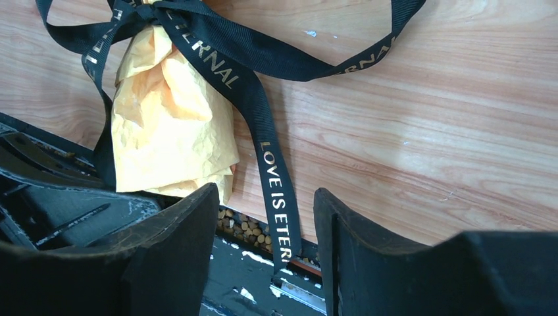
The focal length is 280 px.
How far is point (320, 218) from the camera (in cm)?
11.7
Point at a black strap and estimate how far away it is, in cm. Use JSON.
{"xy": [227, 49], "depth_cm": 15.4}
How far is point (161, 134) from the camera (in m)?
0.175
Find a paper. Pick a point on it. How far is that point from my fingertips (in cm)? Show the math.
Where the fingertips would meet: at (264, 190), depth: about 14.9 cm
Paper: at (173, 137), depth: about 17.4 cm
Forward = object depth - fingertip depth = 17.4 - 14.9 = 2.5 cm
Right of the fingertips: about -5.8 cm
Down from the fingertips: about -3.0 cm
Total distance = sqrt(forward^2 + right^2 + down^2) = sqrt(2.5^2 + (-5.8)^2 + (-3.0)^2) = 7.0 cm
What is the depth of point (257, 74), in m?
0.197
